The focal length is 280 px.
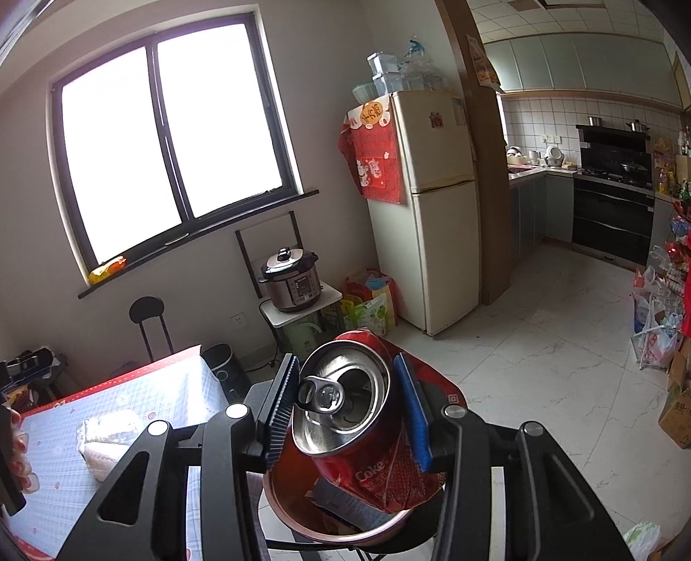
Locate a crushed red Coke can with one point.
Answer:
[373, 474]

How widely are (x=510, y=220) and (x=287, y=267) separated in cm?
147.6

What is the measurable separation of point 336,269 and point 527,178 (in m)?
1.770

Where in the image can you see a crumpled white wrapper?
[107, 438]

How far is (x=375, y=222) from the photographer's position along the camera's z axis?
5.334 feet

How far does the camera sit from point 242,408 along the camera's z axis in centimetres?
7.5

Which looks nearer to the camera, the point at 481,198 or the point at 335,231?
the point at 481,198

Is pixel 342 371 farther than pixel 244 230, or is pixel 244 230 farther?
pixel 244 230

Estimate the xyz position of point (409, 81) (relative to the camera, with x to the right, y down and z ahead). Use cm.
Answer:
(32.0, -99.7, 108.1)

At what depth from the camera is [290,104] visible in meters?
1.357

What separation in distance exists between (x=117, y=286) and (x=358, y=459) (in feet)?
5.339

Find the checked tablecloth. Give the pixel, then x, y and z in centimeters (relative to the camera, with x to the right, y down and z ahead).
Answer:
[159,394], at (-45.6, 27.4, 51.5)

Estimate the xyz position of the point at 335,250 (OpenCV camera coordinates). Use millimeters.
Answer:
(-63, -197, 1775)

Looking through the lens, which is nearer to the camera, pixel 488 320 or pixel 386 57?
pixel 386 57

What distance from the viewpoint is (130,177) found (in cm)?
112.9

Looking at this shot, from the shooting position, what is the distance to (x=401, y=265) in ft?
5.142

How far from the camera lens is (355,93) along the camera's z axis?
1.300 meters

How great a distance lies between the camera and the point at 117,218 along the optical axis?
1.146 m

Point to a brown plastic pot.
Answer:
(328,537)

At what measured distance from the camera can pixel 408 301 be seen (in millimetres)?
1645

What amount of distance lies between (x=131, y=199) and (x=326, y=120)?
1261 millimetres
